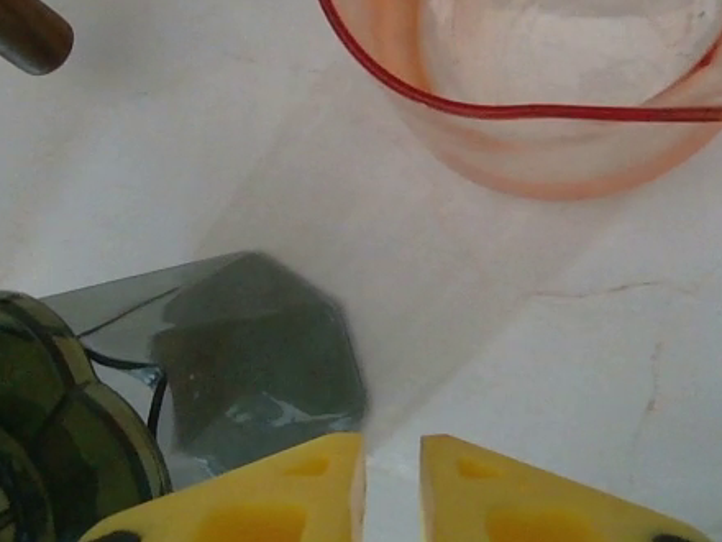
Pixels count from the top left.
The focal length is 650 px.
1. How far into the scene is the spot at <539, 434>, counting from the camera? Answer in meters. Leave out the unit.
0.196
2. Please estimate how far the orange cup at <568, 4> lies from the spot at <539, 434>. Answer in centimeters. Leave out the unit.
12.7
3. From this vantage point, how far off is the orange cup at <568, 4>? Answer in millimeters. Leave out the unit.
177
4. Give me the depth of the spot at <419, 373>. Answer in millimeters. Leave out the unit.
209
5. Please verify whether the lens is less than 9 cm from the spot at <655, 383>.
no
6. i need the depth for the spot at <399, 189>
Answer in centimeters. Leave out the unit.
20.4
